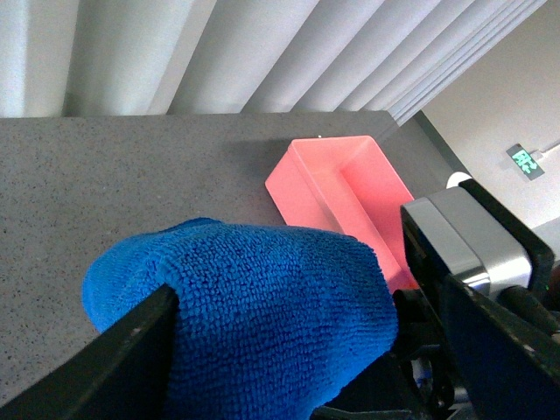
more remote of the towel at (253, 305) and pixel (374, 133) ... pixel (374, 133)
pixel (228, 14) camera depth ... 0.479 m
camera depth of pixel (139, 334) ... 0.073 m
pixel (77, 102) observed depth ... 0.488 m
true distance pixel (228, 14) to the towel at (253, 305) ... 0.494 m
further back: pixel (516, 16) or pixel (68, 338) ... pixel (516, 16)
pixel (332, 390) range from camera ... 0.108 m
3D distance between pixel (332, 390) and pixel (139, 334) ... 0.065 m
